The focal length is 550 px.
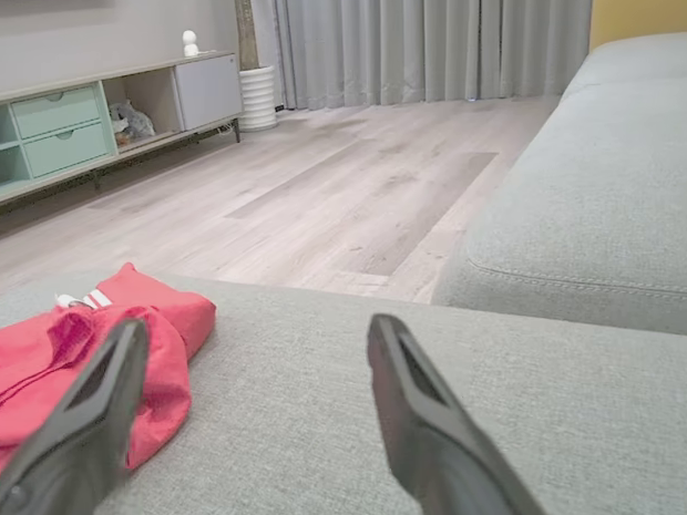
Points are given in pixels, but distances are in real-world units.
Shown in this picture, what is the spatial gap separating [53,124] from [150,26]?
1104 mm

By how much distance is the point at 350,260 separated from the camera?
1.453m

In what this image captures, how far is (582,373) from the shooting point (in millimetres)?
328

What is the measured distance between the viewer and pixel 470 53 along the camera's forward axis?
137.42 inches

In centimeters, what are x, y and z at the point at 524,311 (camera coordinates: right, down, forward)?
(17.1, 5.3, 55.8)

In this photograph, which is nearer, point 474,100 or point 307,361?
point 307,361

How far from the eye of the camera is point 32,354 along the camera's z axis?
0.327m

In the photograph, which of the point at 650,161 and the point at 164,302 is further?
the point at 650,161

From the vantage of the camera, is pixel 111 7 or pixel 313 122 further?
pixel 313 122

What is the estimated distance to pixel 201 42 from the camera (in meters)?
3.251

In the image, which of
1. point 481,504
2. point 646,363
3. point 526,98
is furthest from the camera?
point 526,98

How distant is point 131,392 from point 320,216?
1.729m

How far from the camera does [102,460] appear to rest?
0.246 ft

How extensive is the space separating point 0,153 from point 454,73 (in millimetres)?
2657

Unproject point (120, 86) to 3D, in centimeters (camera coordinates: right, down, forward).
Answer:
(-113.0, -87.3, 268.1)

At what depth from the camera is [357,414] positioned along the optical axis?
293mm

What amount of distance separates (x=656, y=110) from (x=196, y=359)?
3.084 feet

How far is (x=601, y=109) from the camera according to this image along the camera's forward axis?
1100mm

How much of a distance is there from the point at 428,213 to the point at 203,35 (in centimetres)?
223.2

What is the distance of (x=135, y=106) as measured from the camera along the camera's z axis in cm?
276.3

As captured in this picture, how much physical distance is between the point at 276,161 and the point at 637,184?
82.57 inches

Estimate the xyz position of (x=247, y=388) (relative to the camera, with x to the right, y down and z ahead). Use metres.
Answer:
(-0.058, 0.079, 0.322)

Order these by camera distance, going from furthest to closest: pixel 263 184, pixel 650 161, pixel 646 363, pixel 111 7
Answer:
1. pixel 111 7
2. pixel 263 184
3. pixel 650 161
4. pixel 646 363
